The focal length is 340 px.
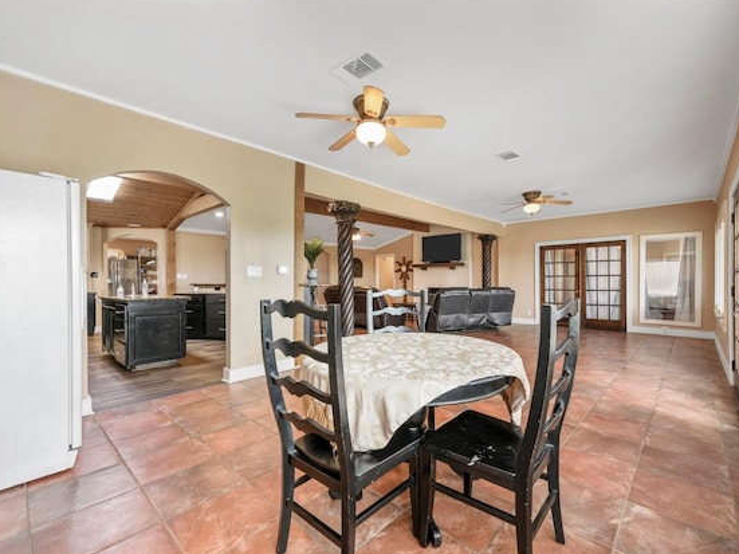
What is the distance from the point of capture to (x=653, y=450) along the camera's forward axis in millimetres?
1969

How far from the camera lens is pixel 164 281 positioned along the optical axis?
766 cm

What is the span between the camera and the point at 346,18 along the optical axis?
1863mm

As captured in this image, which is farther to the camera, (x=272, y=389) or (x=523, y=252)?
(x=523, y=252)

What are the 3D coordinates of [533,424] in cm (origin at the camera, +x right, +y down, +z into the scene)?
(52, 47, 103)

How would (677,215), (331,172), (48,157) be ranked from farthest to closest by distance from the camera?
1. (677,215)
2. (331,172)
3. (48,157)

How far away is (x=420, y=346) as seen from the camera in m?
1.74

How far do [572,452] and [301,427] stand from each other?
1.77 m

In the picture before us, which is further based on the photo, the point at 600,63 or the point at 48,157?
the point at 48,157

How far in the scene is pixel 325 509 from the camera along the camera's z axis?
5.30 ft

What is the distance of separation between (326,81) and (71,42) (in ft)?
5.02

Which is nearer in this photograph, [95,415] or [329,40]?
[329,40]

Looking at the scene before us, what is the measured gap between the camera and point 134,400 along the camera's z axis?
3.15m

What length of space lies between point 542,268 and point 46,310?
8.21 meters

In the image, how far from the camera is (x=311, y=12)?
185 cm

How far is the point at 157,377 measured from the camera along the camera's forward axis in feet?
12.7

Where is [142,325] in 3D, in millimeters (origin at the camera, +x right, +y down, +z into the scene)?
(-2609, 563, 4126)

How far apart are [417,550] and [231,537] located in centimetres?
78

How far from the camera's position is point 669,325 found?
6.04 m

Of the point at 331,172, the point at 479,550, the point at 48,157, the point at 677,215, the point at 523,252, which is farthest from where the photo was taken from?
the point at 523,252

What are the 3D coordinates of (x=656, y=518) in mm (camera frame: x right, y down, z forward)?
(1289, 1081, 1412)

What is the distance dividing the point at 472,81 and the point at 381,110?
0.68m

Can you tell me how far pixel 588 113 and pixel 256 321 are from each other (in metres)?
3.79
